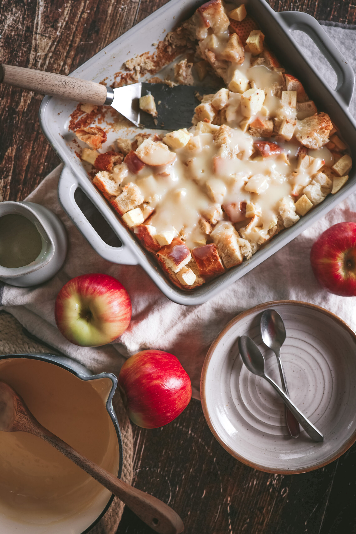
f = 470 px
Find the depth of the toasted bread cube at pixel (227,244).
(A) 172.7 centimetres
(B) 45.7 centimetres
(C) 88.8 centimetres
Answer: (B)
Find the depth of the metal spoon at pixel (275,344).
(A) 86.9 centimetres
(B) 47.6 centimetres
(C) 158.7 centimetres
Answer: (B)
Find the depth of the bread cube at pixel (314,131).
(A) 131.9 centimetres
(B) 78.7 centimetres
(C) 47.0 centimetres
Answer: (C)
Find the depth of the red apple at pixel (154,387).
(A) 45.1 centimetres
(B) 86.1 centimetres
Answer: (A)
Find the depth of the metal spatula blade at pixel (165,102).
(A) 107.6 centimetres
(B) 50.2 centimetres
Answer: (B)
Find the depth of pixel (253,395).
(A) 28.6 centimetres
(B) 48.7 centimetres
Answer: (B)
